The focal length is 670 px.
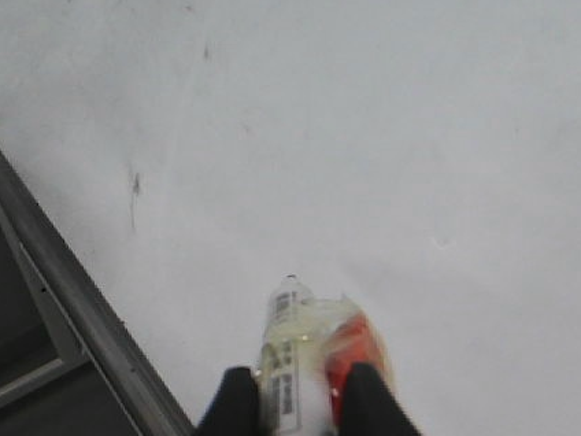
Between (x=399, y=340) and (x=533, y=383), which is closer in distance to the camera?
(x=533, y=383)

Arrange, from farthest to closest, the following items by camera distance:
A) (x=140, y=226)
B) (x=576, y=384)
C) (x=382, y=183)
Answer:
(x=140, y=226) > (x=382, y=183) > (x=576, y=384)

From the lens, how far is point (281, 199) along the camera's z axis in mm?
274

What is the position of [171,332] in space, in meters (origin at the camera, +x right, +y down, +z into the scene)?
(-0.053, 0.051, 0.301)

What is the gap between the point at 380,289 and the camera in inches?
9.41

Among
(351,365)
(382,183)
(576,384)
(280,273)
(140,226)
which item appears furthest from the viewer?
(140,226)

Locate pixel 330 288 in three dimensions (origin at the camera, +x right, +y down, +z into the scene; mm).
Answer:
(15, 27, 252)

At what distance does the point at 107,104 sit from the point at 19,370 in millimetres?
1079

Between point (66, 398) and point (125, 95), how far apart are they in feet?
3.623

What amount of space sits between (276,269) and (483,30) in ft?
0.385

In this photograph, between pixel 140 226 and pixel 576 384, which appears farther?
pixel 140 226

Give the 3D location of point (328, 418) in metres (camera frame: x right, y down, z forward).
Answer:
(0.006, 0.032, 0.107)

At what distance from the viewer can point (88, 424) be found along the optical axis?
1280 millimetres

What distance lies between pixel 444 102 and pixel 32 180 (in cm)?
26.3

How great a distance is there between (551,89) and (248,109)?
0.429 ft

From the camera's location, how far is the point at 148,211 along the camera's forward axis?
0.326 meters

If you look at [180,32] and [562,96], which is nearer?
[562,96]

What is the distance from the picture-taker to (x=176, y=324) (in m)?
0.301

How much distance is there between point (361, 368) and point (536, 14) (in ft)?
0.509

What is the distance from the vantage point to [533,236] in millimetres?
207

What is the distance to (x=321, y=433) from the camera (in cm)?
10.2

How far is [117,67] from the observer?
1.194 ft

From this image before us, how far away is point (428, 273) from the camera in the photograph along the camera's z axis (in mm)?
228
